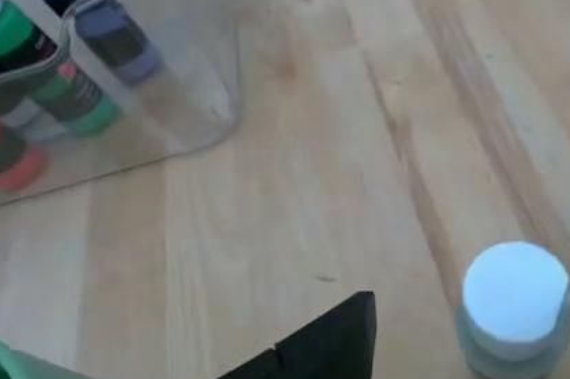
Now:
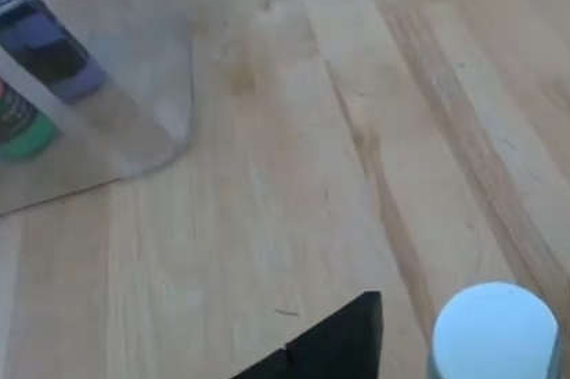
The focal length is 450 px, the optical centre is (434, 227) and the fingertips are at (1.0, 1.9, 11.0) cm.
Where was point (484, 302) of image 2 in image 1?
[506, 257]
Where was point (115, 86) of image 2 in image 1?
[169, 71]
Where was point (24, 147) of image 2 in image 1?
[90, 124]
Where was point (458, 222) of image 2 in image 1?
[483, 203]
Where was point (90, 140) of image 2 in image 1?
[147, 120]
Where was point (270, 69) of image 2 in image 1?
[310, 56]
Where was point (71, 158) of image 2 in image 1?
[130, 135]
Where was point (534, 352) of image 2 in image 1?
[546, 299]
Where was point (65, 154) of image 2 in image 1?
[125, 131]
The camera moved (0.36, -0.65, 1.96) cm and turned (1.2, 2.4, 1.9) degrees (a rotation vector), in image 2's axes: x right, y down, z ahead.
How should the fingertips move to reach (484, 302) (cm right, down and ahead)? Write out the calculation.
In image 1: (506, 257)
Lens distortion: small
Without the rotation = (506, 257) rotated by (-1.2, -2.4, -1.9) degrees = (488, 264)
Disparity in y = 264 - 302 = -38 px
Pixels from centre = 264 - 227 = 37 px
Depth = (focal length * move down - pixels from centre * move ahead) / disparity = (450 * (-0.65) - 37 * 1.96) / (-38) = (-292.5 - 72.52) / (-38) = -365.02 / (-38) = 9.6 cm
Right of the camera = (x - centre x) * depth / focal length = (484 - 434) * 9.6 / 450 = 1.1 cm
Down from the camera = (y - centre y) * depth / focal length = (302 - 227) * 9.6 / 450 = 1.6 cm
Offset = (right, down, depth) - fingertips = (1.1, 1.6, 9.6) - (1.0, 1.9, 11.0) = (0.1, -0.3, -1.4) cm
Would closing now pinch that exact spot? yes
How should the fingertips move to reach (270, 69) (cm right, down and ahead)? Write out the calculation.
In image 1: (310, 56)
Lens distortion: small
Without the rotation = (310, 56) rotated by (-1.2, -2.4, -1.9) degrees = (285, 69)
Disparity in x = 285 - 270 = 15 px
Pixels from centre = 285 - 434 = -149 px
Depth = (focal length * move right - pixels from centre * move ahead) / disparity = (450 * 0.36 - (-149) * 1.96) / 15 = (162 - (-292.04)) / 15 = 454.04 / 15 = 30.3 cm
Right of the camera = (x - centre x) * depth / focal length = (270 - 434) * 30.3 / 450 = -11.0 cm
Down from the camera = (y - centre y) * depth / focal length = (69 - 227) * 30.3 / 450 = -10.6 cm
Offset = (right, down, depth) - fingertips = (-11.0, -10.6, 30.3) - (1.0, 1.9, 11.0) = (-12.0, -12.5, 19.3) cm
Would closing now pinch that exact spot? no
